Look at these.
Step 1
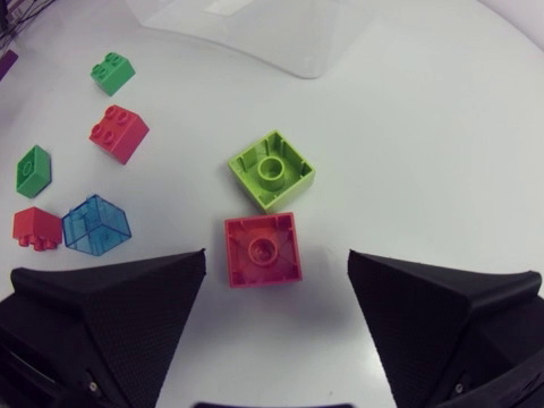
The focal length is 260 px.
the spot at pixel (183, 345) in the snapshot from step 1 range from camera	121 mm.
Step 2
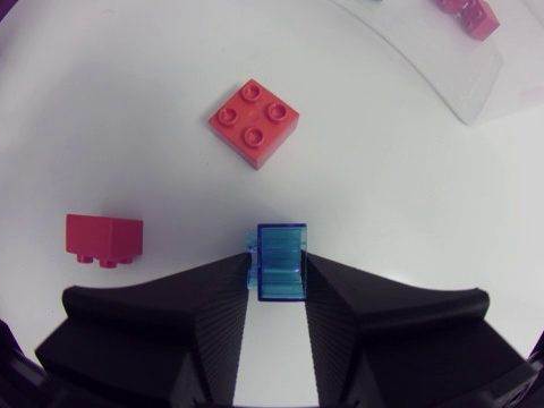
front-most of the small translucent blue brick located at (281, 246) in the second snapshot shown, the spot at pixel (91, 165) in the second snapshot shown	The small translucent blue brick located at (281, 246) in the second snapshot shown.
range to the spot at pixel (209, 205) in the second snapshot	131 mm.
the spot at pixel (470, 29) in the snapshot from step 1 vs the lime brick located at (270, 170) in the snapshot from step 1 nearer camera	The lime brick located at (270, 170) in the snapshot from step 1.
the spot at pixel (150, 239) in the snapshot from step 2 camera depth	128 mm.
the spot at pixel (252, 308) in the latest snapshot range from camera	127 mm.
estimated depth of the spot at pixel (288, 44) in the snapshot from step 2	140 mm.
